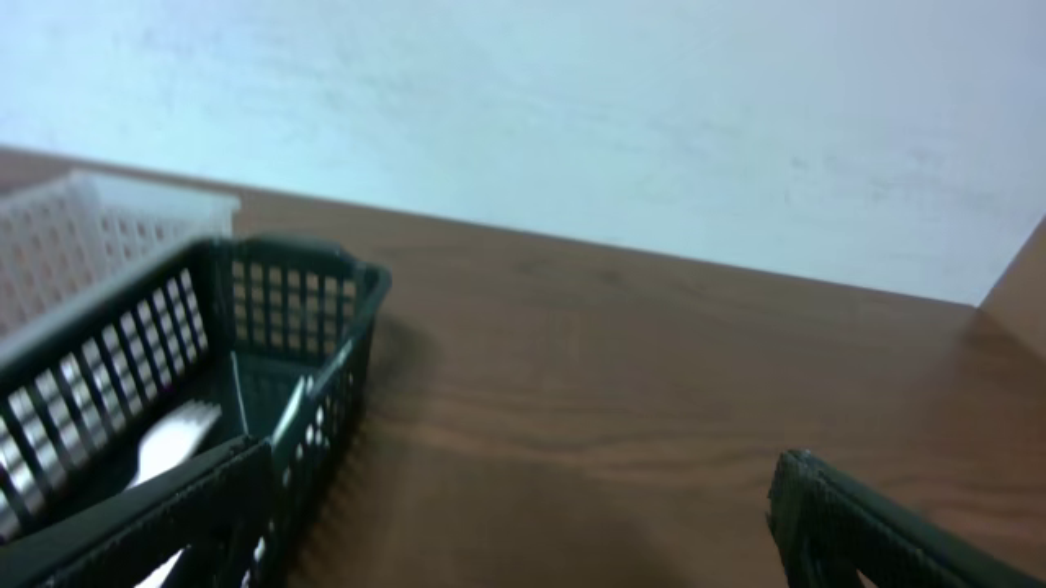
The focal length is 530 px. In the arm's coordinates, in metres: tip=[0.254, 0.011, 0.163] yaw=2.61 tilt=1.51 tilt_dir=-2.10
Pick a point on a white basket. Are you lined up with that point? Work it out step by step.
White basket: at (85, 222)
Where the gripper would land if it went straight down: below the picture
Gap right in the picture ~ -0.295 m
Gap up in the picture ~ 0.271 m
Picture right, in the arm's axes = (cos(yaw), sin(yaw)) = (cos(2.61), sin(2.61)) = (-0.862, 0.507)
Picture up, in the arm's axes = (-sin(yaw), cos(yaw)) = (-0.507, -0.862)
Move = gap right * picture right + gap up * picture up = -0.295 * (-0.862, 0.507) + 0.271 * (-0.507, -0.862) = (0.117, -0.383) m
New position = tip + move = (0.254, 0.011) + (0.117, -0.383) = (0.371, -0.372) m
Length of the move = sqrt(0.117**2 + (-0.383)**2) = 0.400 m
Lined up (within 0.02 m)? 0.400 >= 0.02, so no
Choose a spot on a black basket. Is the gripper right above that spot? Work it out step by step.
Black basket: at (241, 316)
Where the gripper would land if it went straight down: below the picture
Gap right in the picture ~ -0.173 m
Gap up in the picture ~ 0.228 m
Picture right, in the arm's axes = (cos(yaw), sin(yaw)) = (cos(2.61), sin(2.61)) = (-0.862, 0.507)
Picture up, in the arm's axes = (-sin(yaw), cos(yaw)) = (-0.507, -0.862)
Move = gap right * picture right + gap up * picture up = -0.173 * (-0.862, 0.507) + 0.228 * (-0.507, -0.862) = (0.034, -0.284) m
New position = tip + move = (0.254, 0.011) + (0.034, -0.284) = (0.288, -0.273) m
Length of the move = sqrt(0.034**2 + (-0.284)**2) = 0.286 m
Lined up (within 0.02 m)? 0.286 >= 0.02, so no
